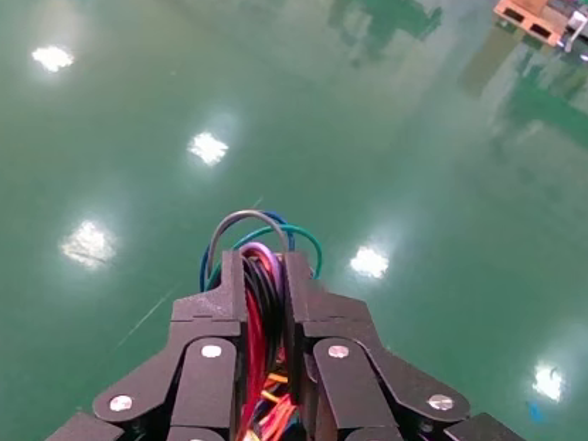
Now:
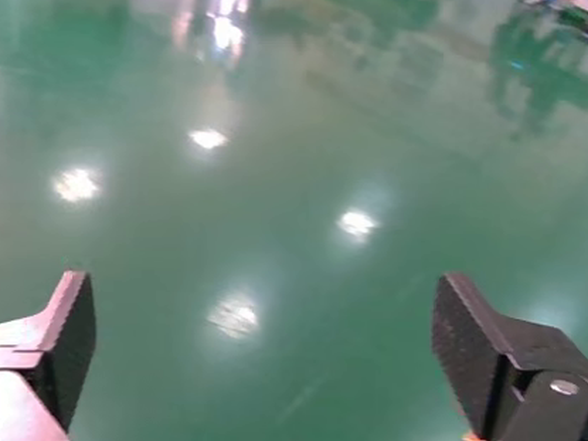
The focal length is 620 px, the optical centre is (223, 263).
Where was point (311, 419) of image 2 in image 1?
[158, 337]
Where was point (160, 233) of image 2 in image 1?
out of view
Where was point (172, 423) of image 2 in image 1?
[15, 351]
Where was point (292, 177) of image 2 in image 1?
[138, 98]
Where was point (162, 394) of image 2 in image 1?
[3, 323]
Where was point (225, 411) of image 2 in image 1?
[72, 336]
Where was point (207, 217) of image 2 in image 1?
[48, 139]
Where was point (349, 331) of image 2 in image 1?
[195, 251]
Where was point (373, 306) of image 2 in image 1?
[219, 227]
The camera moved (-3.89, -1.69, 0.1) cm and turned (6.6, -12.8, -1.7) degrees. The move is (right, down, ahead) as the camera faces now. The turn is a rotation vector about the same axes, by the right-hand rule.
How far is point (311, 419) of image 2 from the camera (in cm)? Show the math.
In image 1: (158, 337)
Lens distortion: small
Corrected for the turn = (158, 337) rotated by (-6.6, 12.8, 1.7) degrees = (294, 411)
Shift in x = 294 - 311 = -17 px
Pixels from centre = 294 - 223 = 71 px
Depth = (focal length * move right - pixels from centre * move ahead) / shift = (620 * (-3.89) - 71 * 0.1) / (-17) = (-2411.8 - 7.1) / (-17) = -2418.9 / (-17) = 142.3 cm
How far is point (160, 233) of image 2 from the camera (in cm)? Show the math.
In image 1: out of view, so can't triangulate
Depth ~ 180.7 cm
